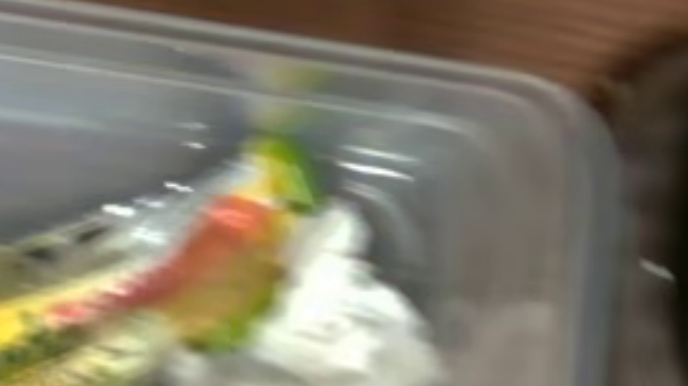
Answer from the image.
* **camera-to-pixel (643, 226) distance:** 27.3 cm
* **closer one (pixel (364, 106), pixel (377, 285)):** Pixel (377, 285)
* **sensor-to-pixel (177, 154) distance:** 25.8 cm
